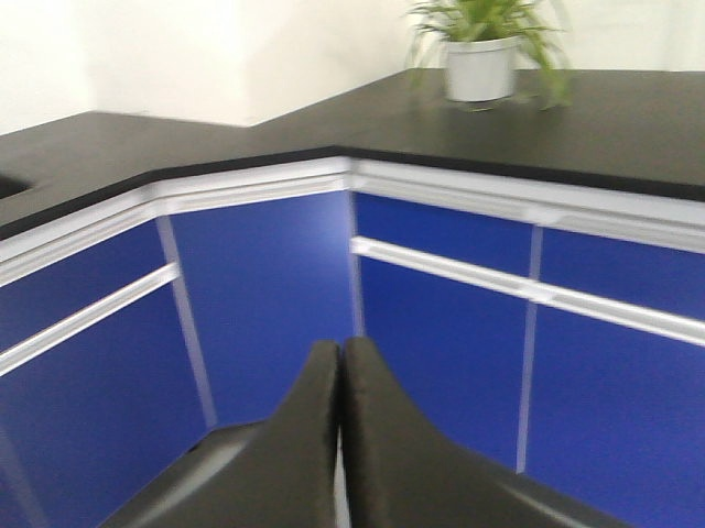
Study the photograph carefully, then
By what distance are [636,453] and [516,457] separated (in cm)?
25.2

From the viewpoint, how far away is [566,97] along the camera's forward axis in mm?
1136

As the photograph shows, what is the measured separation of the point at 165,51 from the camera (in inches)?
51.73

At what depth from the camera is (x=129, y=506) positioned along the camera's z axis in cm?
117.3

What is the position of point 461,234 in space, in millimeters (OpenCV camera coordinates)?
(220, -5, 999)

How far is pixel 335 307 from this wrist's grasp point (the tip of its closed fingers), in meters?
1.14

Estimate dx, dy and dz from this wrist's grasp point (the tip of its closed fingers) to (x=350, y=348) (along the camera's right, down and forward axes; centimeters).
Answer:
(0.2, -0.8, -1.1)

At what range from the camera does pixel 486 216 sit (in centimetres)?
95.3

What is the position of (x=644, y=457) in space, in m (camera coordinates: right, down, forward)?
(0.521, 0.377, 0.939)

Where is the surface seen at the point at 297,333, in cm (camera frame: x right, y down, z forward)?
(-10.0, 22.6, 127.5)

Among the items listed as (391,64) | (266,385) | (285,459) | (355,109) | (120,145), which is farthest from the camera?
(391,64)

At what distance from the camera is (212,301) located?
120.4cm

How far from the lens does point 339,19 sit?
1379 millimetres

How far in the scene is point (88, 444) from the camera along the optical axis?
1.10 m

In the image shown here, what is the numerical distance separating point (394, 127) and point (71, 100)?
103.9 cm

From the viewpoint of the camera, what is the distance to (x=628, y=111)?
1.00 metres

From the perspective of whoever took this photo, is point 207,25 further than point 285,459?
Yes

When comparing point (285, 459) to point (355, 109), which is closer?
point (285, 459)

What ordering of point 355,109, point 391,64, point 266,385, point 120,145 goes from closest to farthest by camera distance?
point 120,145 → point 355,109 → point 266,385 → point 391,64

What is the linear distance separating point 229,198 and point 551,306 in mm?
637

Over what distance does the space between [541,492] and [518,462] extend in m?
0.07

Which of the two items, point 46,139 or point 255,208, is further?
point 46,139

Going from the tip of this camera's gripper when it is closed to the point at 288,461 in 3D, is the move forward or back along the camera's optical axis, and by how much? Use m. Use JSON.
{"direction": "back", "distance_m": 0.049}

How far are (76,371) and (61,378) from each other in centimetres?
2.8

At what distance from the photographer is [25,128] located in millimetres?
1506

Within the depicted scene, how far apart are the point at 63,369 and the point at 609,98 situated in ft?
3.85

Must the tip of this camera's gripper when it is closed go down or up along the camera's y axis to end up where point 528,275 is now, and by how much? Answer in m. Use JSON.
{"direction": "down", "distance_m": 0.036}
